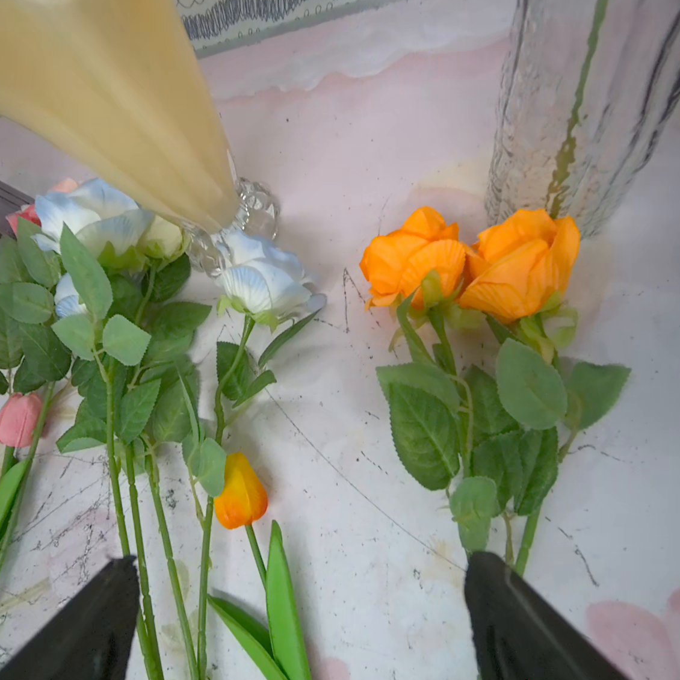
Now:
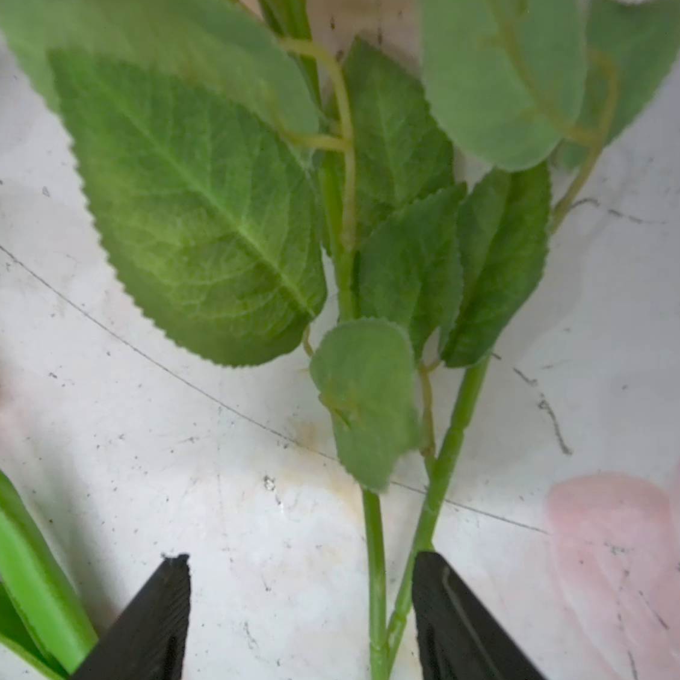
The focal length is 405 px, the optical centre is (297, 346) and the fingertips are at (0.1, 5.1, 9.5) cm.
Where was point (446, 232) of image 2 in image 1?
[514, 450]
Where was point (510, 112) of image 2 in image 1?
[535, 408]
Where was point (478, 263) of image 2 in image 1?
[530, 466]
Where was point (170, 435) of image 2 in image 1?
[362, 534]
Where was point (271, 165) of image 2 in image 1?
[443, 415]
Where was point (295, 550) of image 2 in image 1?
[429, 622]
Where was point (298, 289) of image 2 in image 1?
[448, 462]
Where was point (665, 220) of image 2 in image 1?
[632, 461]
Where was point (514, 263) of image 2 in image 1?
[545, 467]
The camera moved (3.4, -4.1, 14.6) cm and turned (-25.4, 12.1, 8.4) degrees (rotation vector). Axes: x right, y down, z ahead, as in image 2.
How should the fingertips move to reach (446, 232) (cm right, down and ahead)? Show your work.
In image 1: (514, 450)
Lens distortion: small, but non-square pixels can throw off triangulation
Depth ≈ 10.3 cm
Right of the camera ≈ 3.8 cm
Down from the camera ≈ -2.7 cm
From the fingertips = (right, down, depth) - fingertips = (3.8, -2.7, 10.3) - (0.1, 5.1, 9.5) = (3.7, -7.8, 0.8) cm
Would closing now pinch that exact spot? no
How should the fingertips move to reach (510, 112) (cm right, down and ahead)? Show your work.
In image 1: (535, 408)
Lens distortion: small, but non-square pixels can throw off triangulation
Depth ≈ 7.8 cm
Right of the camera ≈ 4.1 cm
Down from the camera ≈ -4.2 cm
From the fingertips = (right, down, depth) - fingertips = (4.1, -4.2, 7.8) - (0.1, 5.1, 9.5) = (4.0, -9.3, -1.7) cm
Would closing now pinch that exact spot? no
